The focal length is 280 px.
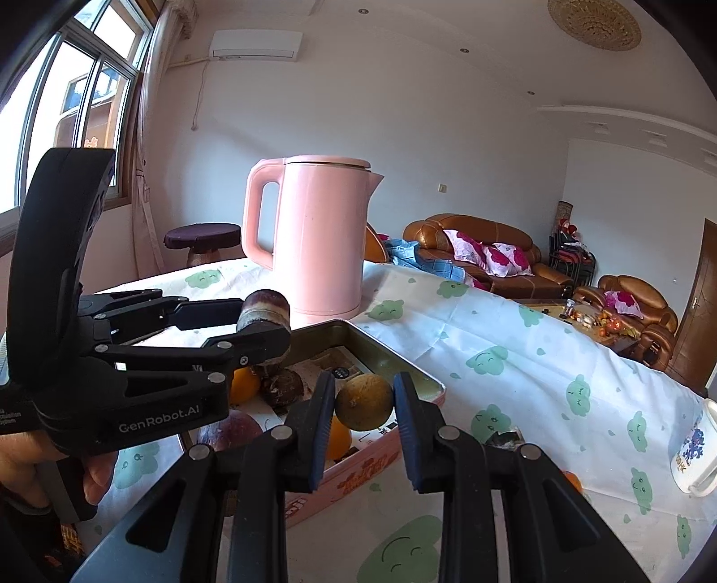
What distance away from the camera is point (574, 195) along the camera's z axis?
3138 mm

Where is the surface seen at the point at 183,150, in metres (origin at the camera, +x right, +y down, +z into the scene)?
(-1.523, -1.352, 1.683)

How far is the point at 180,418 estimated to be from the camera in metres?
0.075

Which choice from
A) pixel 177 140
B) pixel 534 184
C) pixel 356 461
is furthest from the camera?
pixel 534 184

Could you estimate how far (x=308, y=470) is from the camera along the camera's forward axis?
0.067 meters

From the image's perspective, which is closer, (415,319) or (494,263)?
(415,319)

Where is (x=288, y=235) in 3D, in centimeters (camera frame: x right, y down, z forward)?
(-9.8, -9.8, 35.1)

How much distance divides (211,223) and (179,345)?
7.324 feet

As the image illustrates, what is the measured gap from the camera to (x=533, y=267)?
9.537ft

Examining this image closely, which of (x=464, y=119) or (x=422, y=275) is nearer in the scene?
(x=422, y=275)

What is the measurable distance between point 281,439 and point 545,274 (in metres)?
3.563

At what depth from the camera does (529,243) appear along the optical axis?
9.971 ft

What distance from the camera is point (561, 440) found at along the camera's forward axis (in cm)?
20.6

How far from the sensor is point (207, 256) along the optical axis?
1.728 metres

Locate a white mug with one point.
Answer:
(693, 453)

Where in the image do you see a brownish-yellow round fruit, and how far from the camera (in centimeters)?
(364, 402), 11.0 centimeters

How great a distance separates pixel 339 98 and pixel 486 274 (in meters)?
2.065

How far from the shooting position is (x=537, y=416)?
0.242m

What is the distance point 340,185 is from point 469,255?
7.211 ft
